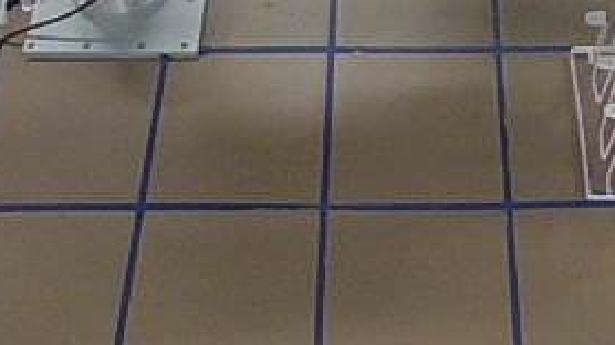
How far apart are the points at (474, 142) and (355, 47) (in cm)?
22.7
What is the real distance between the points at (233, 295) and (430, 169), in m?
0.30
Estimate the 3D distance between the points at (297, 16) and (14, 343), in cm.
56.5
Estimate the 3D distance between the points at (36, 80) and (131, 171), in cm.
20.9
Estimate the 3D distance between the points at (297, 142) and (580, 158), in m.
0.38
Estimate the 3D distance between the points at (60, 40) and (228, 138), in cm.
29.7
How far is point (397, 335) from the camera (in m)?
0.98
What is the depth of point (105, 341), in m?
0.98
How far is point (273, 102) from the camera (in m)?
1.14
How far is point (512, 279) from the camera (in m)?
1.01
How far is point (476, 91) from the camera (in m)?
1.15
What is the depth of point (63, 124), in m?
1.12
